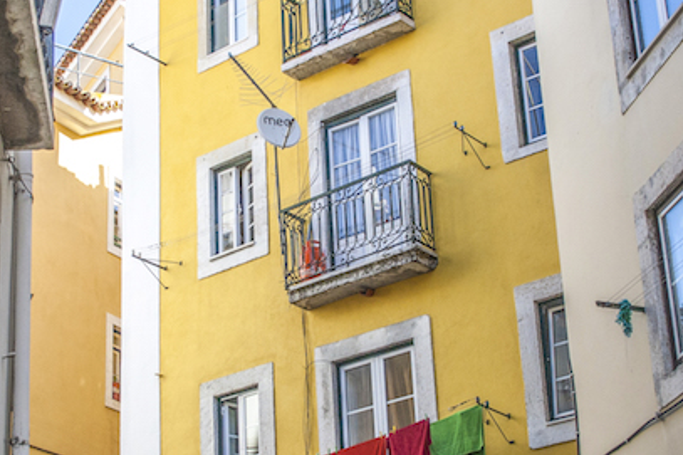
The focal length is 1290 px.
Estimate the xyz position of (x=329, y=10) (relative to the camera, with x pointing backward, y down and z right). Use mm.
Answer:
(-17830, -2965, -165)

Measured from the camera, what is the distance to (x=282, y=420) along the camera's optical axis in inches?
638

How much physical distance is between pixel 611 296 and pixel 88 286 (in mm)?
13012

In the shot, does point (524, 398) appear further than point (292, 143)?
No

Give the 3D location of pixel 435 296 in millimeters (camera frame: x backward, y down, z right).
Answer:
(-15478, 823, 1120)

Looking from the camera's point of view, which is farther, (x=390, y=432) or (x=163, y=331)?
(x=163, y=331)

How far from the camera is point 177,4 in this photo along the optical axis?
1992 cm

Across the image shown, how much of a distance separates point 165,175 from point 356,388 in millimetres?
4808

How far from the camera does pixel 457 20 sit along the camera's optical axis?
16556mm

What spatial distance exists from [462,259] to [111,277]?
367 inches

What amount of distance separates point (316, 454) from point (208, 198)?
4296mm

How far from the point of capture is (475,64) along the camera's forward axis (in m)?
16.2

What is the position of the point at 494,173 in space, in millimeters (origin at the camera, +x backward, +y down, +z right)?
(-15490, -636, 1813)

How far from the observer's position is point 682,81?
32.2 feet

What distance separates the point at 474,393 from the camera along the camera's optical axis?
1470 centimetres

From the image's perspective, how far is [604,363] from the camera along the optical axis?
10944mm

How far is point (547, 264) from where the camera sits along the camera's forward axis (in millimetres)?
14672

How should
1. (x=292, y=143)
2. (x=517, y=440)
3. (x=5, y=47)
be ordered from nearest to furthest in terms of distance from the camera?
(x=5, y=47), (x=517, y=440), (x=292, y=143)

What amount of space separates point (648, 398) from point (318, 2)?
9.43 meters

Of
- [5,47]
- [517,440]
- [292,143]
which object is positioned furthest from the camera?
[292,143]

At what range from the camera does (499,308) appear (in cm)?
1487

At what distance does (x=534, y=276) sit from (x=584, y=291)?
332cm
